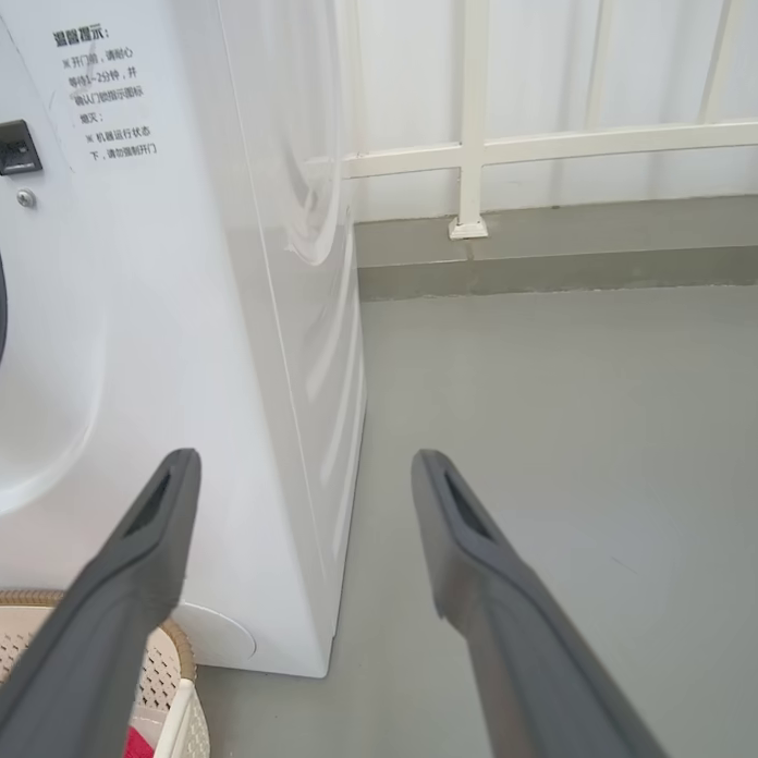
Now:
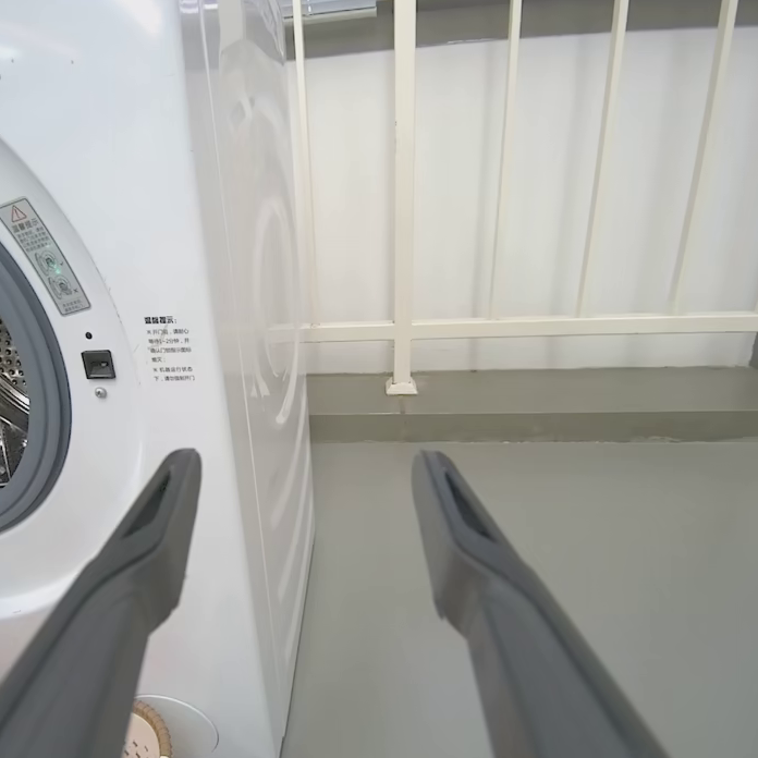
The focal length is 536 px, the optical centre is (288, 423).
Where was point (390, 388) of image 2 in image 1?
[454, 231]
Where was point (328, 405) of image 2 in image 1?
[379, 256]
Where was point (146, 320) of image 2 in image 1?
[58, 40]
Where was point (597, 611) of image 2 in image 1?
[716, 489]
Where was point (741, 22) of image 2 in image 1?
out of view
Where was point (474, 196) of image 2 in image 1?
out of view
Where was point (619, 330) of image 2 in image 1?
[752, 139]
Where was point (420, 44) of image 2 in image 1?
out of view
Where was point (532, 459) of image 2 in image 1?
[628, 309]
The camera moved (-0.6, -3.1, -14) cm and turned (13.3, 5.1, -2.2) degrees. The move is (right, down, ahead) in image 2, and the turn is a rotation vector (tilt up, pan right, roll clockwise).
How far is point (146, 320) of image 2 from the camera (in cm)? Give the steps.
Same point in image 1: (58, 40)
Lens distortion: too large to triangulate
Depth by eye ≈ 35.8 cm
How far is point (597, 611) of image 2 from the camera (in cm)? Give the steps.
Same point in image 1: (716, 489)
Lens distortion: too large to triangulate
Depth by eye ≈ 75.1 cm
